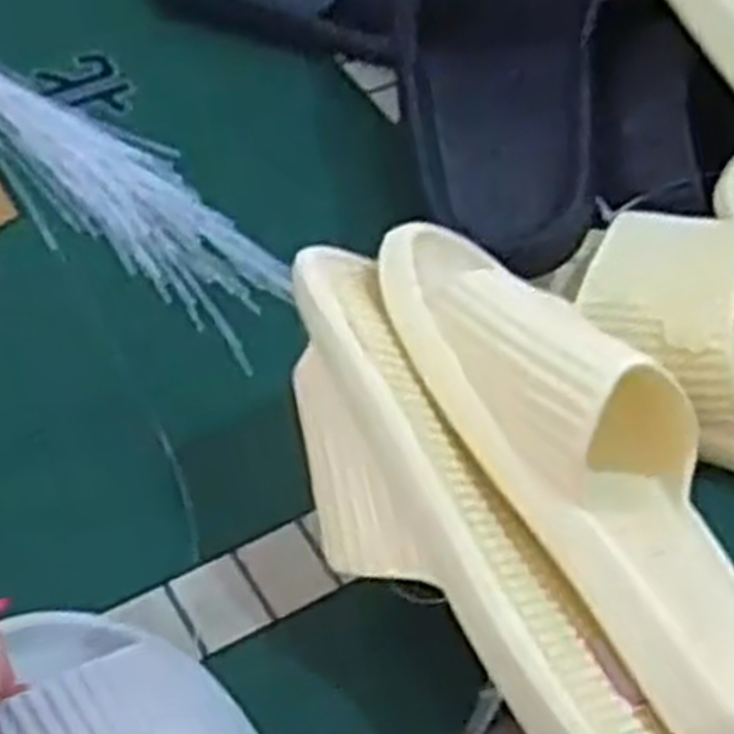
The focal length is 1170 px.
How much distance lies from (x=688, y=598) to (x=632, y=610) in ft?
0.199

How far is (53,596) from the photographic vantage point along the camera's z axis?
48.7 cm

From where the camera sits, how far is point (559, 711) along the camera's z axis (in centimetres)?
38.0

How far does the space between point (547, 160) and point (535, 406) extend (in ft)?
0.622

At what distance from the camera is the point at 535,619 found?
0.402m

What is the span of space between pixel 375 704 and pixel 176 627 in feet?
0.284

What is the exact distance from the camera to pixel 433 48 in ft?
1.984

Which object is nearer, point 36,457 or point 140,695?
point 140,695

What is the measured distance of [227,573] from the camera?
488mm

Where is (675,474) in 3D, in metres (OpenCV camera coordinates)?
(0.128, 0.045, 0.478)

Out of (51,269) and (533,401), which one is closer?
(533,401)

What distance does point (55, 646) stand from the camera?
1.418 feet

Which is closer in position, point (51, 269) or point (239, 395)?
point (239, 395)

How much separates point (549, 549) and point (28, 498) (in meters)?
0.241

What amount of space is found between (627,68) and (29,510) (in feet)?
1.156

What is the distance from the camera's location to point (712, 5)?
56.3 cm

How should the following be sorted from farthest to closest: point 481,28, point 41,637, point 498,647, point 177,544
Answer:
point 481,28 → point 177,544 → point 41,637 → point 498,647

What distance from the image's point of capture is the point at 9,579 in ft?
1.635

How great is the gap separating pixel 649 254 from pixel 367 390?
0.176 meters

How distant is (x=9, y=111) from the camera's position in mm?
676

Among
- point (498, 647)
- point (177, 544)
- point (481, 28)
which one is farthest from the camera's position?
point (481, 28)

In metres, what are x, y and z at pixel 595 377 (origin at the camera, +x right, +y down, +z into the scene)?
(0.080, 0.004, 0.408)

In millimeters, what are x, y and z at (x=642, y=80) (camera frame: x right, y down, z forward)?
(135, -137, 591)
